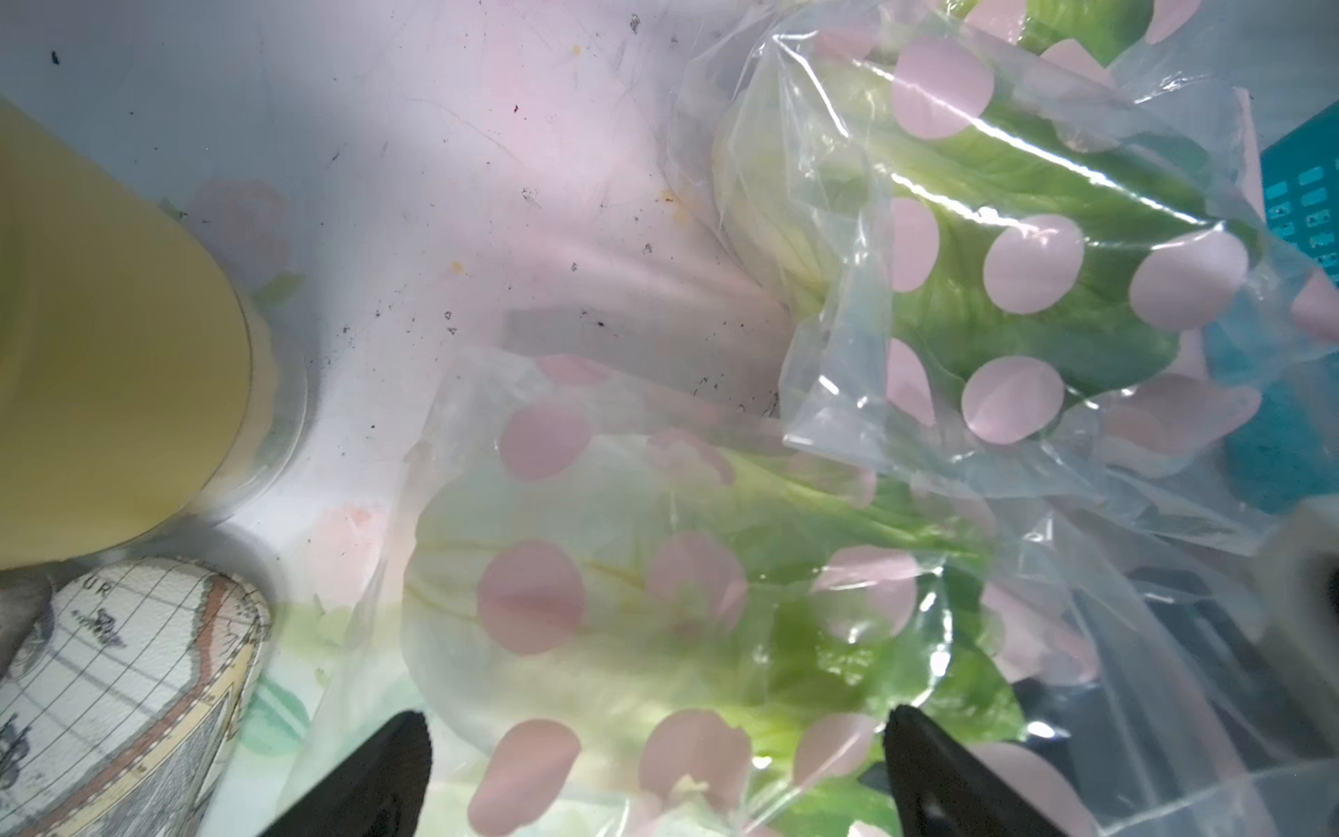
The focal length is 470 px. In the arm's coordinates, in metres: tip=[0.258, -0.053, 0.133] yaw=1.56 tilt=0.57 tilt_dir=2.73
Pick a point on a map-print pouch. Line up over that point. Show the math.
Map-print pouch: pixel (130, 688)
Spot straight below the gripper: (589, 581)
Error right in the image ≈ -0.152 m
Error up in the image ≈ -0.018 m
Image right, in the arm's axes = (cos(yaw), sin(yaw)) = (cos(1.56), sin(1.56)) = (0.011, 1.000)
Image up, in the arm's axes = (-sin(yaw), cos(yaw)) = (-1.000, 0.011)
Move = error right · image right + error up · image up = -0.152 · (0.011, 1.000) + (-0.018) · (-1.000, 0.011) = (0.016, -0.152) m
Goal = tip + move = (0.258, -0.053) + (0.016, -0.152) = (0.274, -0.205) m
Distance to move = √(0.016² + (-0.152)²) = 0.153 m
Lined up before moving (within 0.02 m)? 0.153 ≥ 0.02, so no
